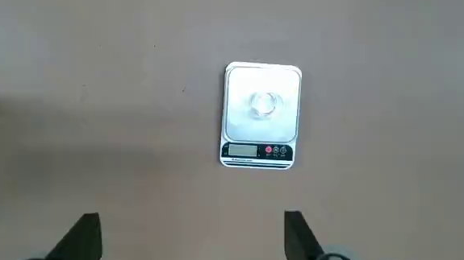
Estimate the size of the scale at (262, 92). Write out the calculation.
Physical span ≈ 20.1 cm
Edge pixels: (257, 167), (264, 64)
Apparent span = √((264 - 257)² + (167 - 64)²) = 103 px
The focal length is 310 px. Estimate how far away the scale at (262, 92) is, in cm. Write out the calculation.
Depth = focal length · physical span / apparent span = 310 · 20.1 / 103 = 60.5 cm
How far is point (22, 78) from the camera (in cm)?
59.2
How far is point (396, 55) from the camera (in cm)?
62.0
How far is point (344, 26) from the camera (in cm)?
61.1
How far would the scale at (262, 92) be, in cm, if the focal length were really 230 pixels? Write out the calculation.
Depth = focal length · physical span / apparent span = 230 · 20.1 / 103 = 44.9 cm
